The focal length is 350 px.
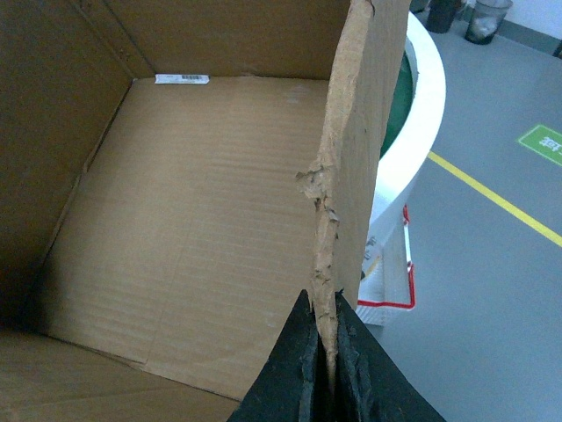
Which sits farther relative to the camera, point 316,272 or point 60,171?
point 60,171

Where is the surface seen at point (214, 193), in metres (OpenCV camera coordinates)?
(-0.066, -0.022, 0.321)

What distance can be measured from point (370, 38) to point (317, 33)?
204 millimetres

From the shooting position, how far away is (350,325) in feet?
0.257

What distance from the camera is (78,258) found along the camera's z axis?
0.314 m

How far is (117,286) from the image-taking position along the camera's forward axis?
0.293 m

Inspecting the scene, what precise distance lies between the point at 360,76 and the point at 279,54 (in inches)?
9.88

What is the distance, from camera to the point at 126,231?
31.8cm

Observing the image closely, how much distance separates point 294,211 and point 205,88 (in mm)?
187

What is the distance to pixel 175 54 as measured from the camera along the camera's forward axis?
13.98 inches

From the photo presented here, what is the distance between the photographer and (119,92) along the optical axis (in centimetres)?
38.8

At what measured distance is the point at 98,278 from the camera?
0.300 m

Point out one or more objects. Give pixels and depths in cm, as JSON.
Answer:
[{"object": "small white label", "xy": [181, 79], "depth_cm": 38.9}]

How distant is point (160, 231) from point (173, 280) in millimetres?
52

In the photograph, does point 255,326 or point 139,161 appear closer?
point 255,326

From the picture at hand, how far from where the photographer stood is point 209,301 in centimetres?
27.4

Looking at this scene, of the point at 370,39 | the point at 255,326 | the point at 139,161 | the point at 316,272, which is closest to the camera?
the point at 316,272

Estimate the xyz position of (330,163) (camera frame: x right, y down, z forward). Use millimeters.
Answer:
(10, -13, 83)
